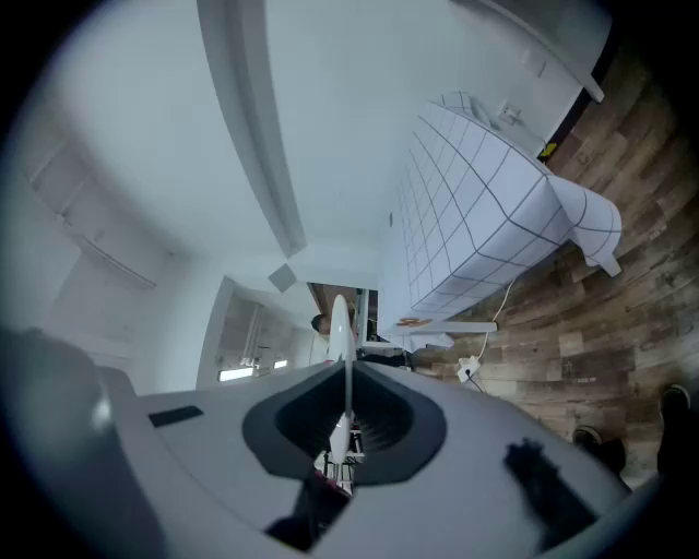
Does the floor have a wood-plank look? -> Yes, the floor has a brown wood-plank look.
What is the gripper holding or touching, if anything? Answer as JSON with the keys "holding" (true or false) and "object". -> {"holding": true, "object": "thin white rounded object, seen edge-on"}
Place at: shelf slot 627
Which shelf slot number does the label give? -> Slot 627
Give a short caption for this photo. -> Gripper view of a white room
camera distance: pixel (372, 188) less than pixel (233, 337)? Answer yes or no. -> Yes.
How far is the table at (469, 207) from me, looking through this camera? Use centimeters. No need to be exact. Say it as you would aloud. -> Twenty-two centimetres.
